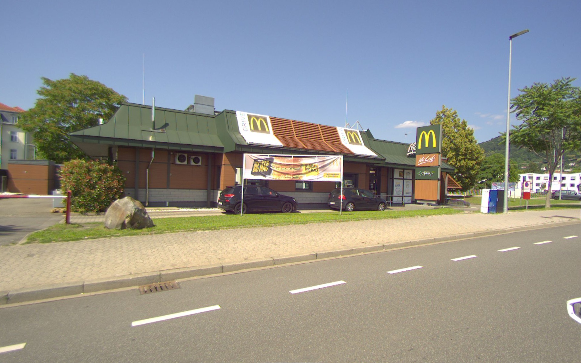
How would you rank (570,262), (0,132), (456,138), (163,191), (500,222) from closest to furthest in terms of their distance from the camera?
(570,262) → (500,222) → (163,191) → (456,138) → (0,132)

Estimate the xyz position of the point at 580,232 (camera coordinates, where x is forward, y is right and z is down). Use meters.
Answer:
(9.76, 9.43, 1.54)

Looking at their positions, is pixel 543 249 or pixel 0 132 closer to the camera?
pixel 543 249

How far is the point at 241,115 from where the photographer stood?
16687mm

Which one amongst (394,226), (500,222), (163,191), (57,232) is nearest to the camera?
(57,232)

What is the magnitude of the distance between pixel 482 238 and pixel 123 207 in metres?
9.79

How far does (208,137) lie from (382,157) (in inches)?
442

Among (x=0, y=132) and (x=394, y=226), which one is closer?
(x=394, y=226)

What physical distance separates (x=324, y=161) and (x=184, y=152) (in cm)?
877

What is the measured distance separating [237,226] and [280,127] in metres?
10.5

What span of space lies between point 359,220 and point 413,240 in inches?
92.9

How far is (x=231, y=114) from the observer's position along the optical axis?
16494 mm

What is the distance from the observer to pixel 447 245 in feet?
24.5

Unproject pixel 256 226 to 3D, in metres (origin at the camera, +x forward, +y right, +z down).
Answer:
(8.54, -1.05, 1.17)

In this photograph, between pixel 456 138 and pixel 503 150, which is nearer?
pixel 503 150

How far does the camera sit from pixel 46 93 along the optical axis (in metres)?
37.5

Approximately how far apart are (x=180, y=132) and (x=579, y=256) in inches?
635

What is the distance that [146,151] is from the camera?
52.6 ft

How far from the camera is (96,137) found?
13393 millimetres

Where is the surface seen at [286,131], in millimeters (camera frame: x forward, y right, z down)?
(17823, -392, -3008)

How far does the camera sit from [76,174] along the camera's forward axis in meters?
13.1

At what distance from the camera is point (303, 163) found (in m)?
12.1

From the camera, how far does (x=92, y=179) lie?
1338 centimetres
